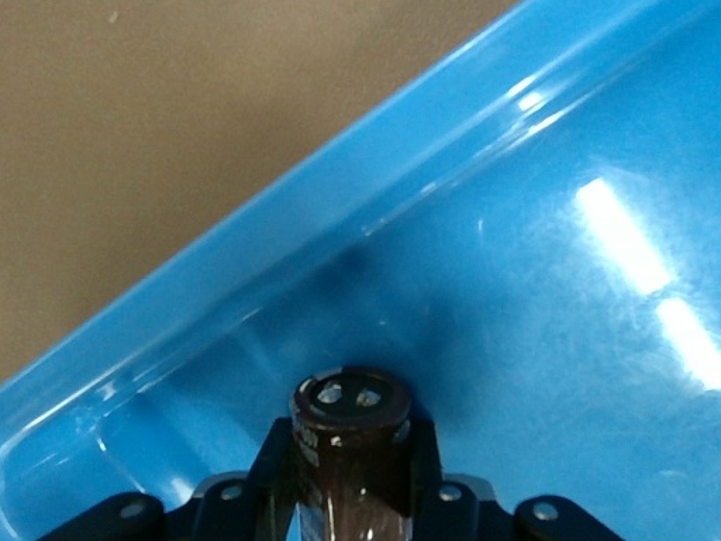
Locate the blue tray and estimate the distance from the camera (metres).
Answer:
(524, 131), 0.126 metres

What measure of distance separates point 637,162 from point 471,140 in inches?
1.58

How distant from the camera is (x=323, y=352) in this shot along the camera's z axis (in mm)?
151

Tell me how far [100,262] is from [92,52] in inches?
2.14

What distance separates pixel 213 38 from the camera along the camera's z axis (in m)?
0.130

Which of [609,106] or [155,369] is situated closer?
[609,106]

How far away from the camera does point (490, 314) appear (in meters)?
0.142

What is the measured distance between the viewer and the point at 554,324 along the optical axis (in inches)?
5.54

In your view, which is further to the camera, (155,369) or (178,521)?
(155,369)

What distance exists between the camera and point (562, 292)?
0.138m

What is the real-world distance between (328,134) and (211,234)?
41 millimetres

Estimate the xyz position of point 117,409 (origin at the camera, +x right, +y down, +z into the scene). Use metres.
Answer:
(-0.070, 0.040, 0.162)

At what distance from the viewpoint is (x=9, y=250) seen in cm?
15.5

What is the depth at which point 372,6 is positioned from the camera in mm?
123

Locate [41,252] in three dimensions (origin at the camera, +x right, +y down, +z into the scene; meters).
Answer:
(-0.088, -0.005, 0.154)

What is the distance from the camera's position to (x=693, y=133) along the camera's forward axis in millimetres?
122

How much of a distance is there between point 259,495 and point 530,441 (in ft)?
0.253

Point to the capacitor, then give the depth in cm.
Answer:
[351, 406], 13.6 cm

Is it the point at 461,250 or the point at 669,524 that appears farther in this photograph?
the point at 669,524
